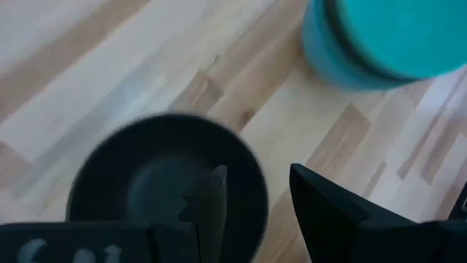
The black top bowl located at (171, 137) has a depth from the camera of 22.0cm.
In the photo, the black top bowl located at (171, 137) is found to the left of the gripper.
